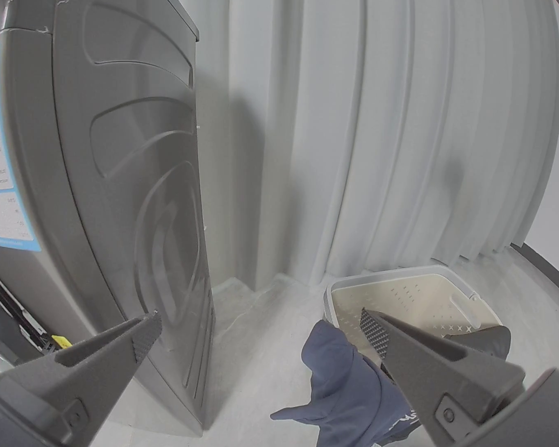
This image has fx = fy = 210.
please estimate depth for the spot at pixel (274, 217)
(A) 71 centimetres
(B) 157 centimetres
Answer:
A
Depth to the spot at pixel (173, 373), please.
(A) 118 centimetres
(B) 12 centimetres
(C) 25 centimetres
(D) 54 centimetres
Answer:
C
I need to know which is nearer the camera, the spot at pixel (373, 145) or the spot at pixel (112, 255).
(A) the spot at pixel (112, 255)
(B) the spot at pixel (373, 145)
Answer:
A
